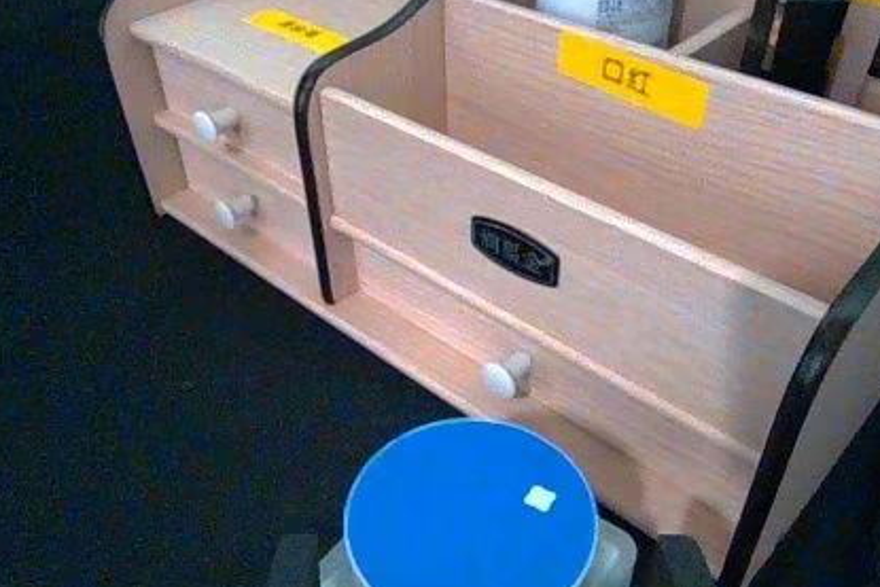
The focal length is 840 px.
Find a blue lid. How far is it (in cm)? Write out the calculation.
Position in the image: (469, 513)
Opposite edges: (344, 525), (596, 525)
Apparent span = 596 - 344 = 252 px
Real span ~ 5.2 cm
Depth = focal length * real span / apparent span = 840 * 5.2 / 252 = 17.3 cm
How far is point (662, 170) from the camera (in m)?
0.248
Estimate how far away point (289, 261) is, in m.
0.323
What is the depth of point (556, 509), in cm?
17.6
